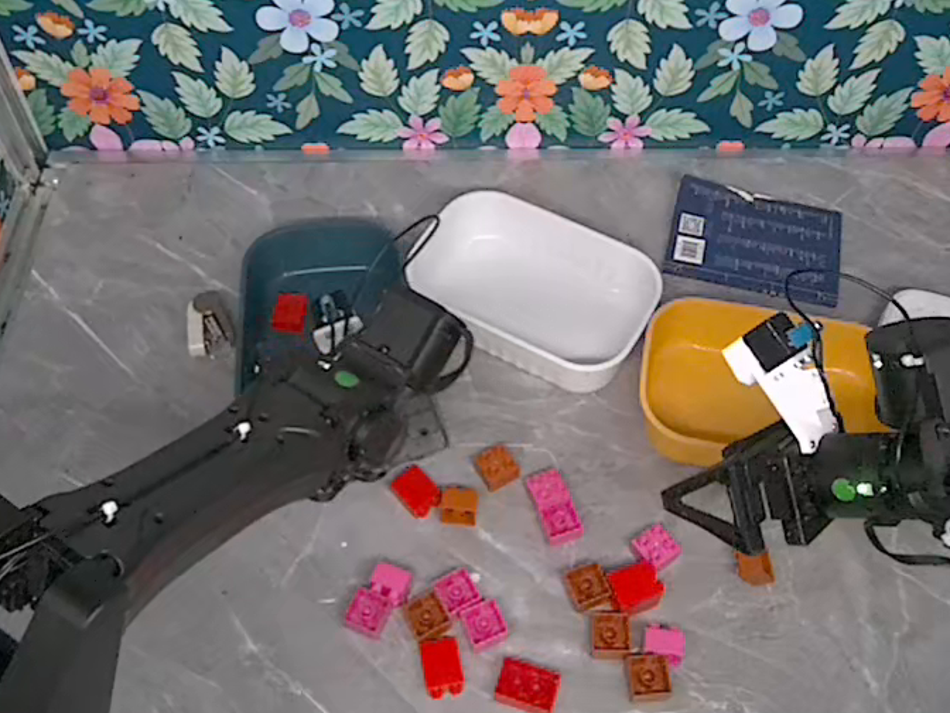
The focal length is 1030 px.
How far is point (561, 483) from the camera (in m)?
0.949
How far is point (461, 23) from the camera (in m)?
1.127
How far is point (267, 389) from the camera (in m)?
0.616
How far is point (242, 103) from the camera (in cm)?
119.4
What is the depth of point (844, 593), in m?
0.899
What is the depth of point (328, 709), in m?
0.839
